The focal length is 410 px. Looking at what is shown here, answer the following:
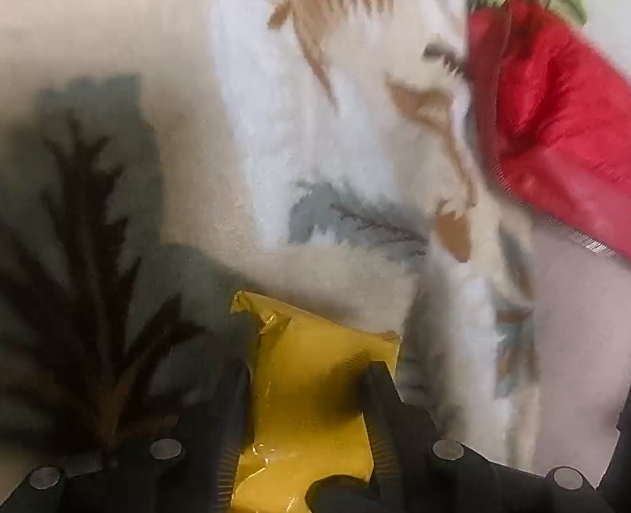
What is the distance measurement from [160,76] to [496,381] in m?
0.34

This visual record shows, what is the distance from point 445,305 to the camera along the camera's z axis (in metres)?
0.28

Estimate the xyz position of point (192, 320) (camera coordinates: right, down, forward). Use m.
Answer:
(-0.044, 0.023, 0.140)

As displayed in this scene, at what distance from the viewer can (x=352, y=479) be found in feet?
0.41

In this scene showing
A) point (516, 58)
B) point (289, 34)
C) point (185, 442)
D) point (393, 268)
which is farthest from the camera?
point (516, 58)

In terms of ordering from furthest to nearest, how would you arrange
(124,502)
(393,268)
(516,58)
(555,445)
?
(555,445) → (516,58) → (393,268) → (124,502)

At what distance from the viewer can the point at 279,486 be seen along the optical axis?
0.11 metres

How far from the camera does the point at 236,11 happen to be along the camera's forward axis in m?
0.17

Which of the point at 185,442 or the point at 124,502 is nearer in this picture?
the point at 124,502

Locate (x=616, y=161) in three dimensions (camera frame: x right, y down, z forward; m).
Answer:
(0.276, -0.090, 0.294)

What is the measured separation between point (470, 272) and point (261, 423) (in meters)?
0.24

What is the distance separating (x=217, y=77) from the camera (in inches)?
6.18

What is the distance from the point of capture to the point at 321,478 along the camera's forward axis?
0.390ft

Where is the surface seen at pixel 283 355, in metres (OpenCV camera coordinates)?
(-0.010, 0.029, 0.120)

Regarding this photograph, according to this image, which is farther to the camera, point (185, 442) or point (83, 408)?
point (83, 408)

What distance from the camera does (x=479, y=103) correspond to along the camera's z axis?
334 millimetres

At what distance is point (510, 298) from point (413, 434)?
1.006 ft

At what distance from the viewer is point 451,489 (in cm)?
6.7

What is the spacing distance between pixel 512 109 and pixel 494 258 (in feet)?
0.43

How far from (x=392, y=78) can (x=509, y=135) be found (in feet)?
0.42

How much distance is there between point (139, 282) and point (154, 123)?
2.26 inches

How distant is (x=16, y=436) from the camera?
86mm

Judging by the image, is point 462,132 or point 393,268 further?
point 462,132
